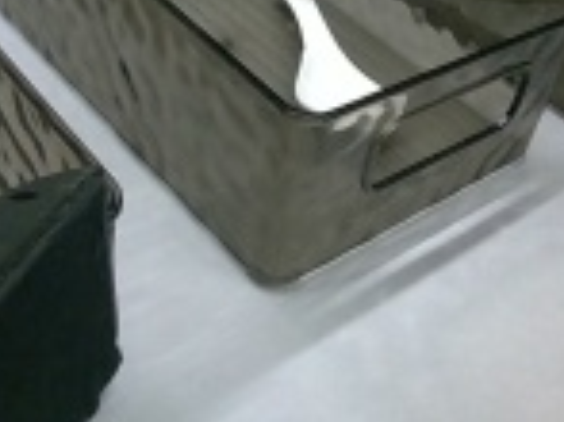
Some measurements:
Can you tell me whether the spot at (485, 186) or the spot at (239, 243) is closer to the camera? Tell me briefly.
The nearer one is the spot at (239, 243).
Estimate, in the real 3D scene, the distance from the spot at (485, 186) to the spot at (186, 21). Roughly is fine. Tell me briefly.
Best guess: 0.15 metres.
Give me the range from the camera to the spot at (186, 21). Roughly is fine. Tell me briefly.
Roughly 0.26 metres from the viewpoint.
